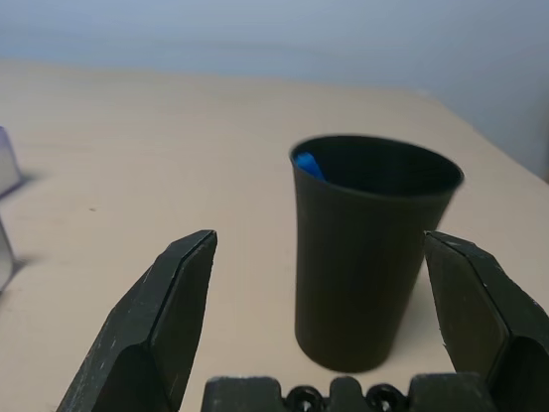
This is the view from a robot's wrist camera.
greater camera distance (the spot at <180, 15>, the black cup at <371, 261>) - The spot at <180, 15>.
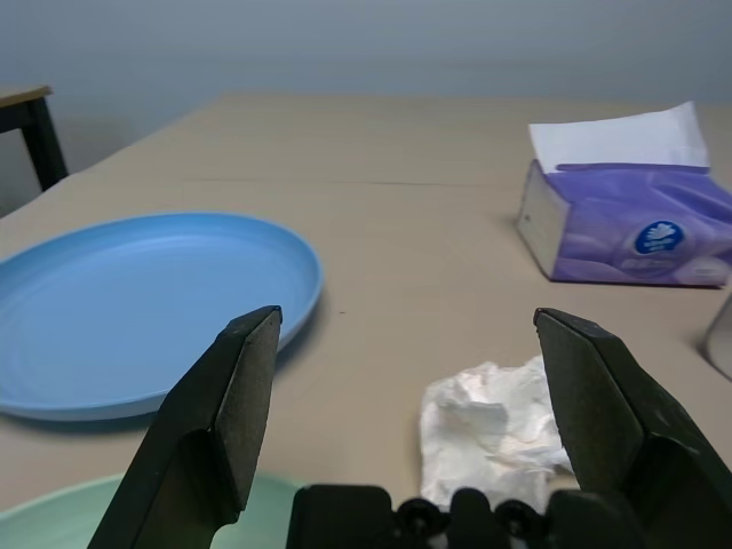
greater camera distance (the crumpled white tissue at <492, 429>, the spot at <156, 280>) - The spot at <156, 280>.
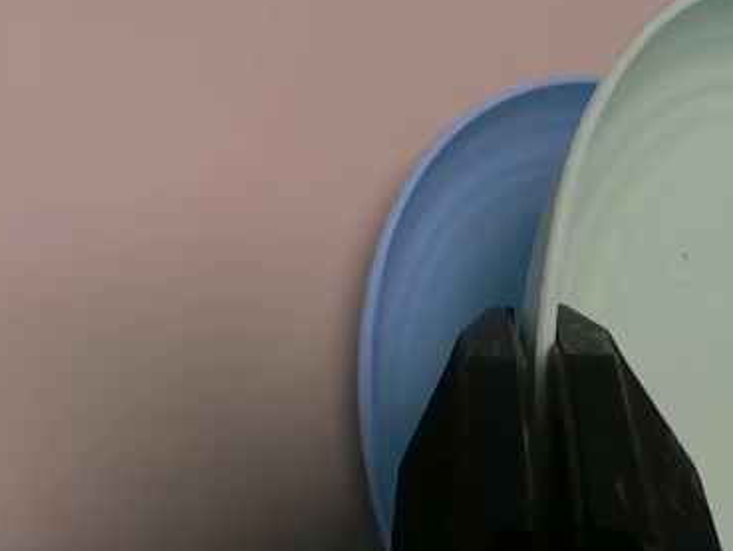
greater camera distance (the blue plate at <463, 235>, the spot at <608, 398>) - The blue plate at <463, 235>.
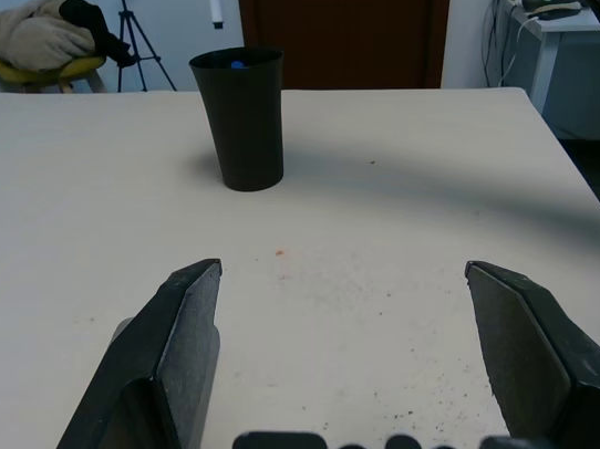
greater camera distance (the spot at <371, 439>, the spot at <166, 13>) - The spot at <166, 13>.
